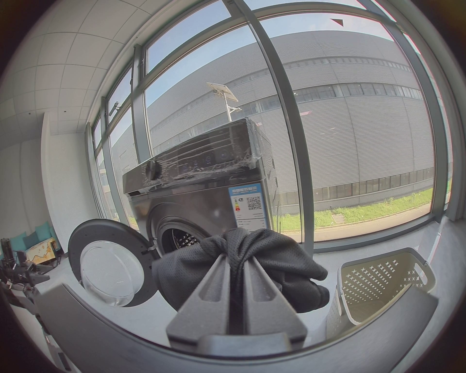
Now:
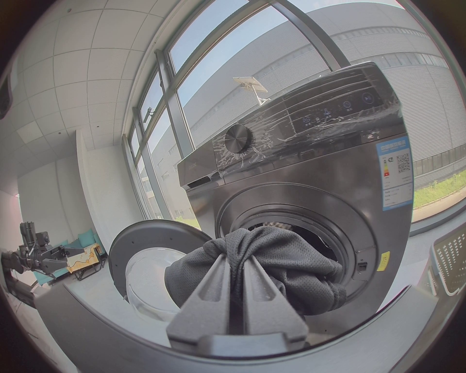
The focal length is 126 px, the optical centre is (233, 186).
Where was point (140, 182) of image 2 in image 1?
[98, 175]
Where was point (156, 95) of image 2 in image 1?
[125, 90]
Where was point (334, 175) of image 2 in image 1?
[202, 204]
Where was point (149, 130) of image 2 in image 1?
[113, 124]
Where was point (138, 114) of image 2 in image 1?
[105, 105]
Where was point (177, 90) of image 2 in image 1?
[145, 90]
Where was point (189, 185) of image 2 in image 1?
[129, 194]
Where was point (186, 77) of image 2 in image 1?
[155, 79]
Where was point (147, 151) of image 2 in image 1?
[108, 145]
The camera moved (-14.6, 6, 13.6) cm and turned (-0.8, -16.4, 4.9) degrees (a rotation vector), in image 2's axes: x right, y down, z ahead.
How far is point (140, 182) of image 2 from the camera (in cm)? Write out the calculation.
Same point in image 1: (98, 175)
Lens distortion: too large to triangulate
Depth by eye ≈ 293.1 cm
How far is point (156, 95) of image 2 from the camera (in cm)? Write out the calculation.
Same point in image 1: (125, 90)
Lens distortion: too large to triangulate
Depth by eye ≈ 153.3 cm
